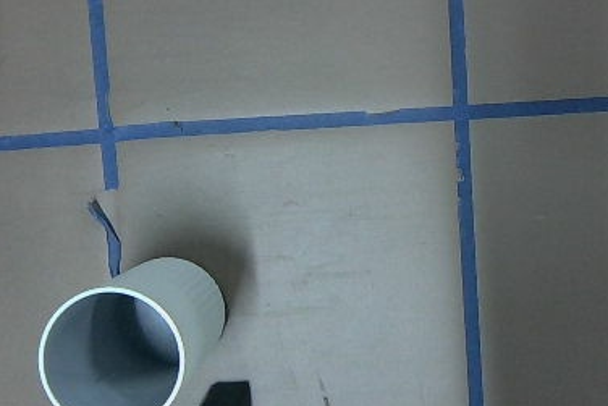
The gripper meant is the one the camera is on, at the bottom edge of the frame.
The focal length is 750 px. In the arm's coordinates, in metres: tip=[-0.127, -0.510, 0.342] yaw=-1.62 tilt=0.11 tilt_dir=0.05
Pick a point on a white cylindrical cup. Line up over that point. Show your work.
White cylindrical cup: at (118, 350)
Going straight down, the gripper lands at: (445, 213)
Gap right in the picture ≈ -0.216 m
Gap up in the picture ≈ -0.084 m
Picture right, in the arm's axes = (cos(yaw), sin(yaw)) = (cos(-1.62), sin(-1.62)) = (-0.049, -0.999)
Picture up, in the arm's axes = (-sin(yaw), cos(yaw)) = (0.999, -0.049)
Move = gap right · picture right + gap up · picture up = -0.216 · (-0.049, -0.999) + (-0.084) · (0.999, -0.049) = (-0.073, 0.220) m
Goal = tip + move = (-0.127, -0.510) + (-0.073, 0.220) = (-0.200, -0.290) m
Length of the move = √((-0.073)² + 0.220²) = 0.232 m
Lined up before the move (within 0.02 m)? 0.232 ≥ 0.02, so no
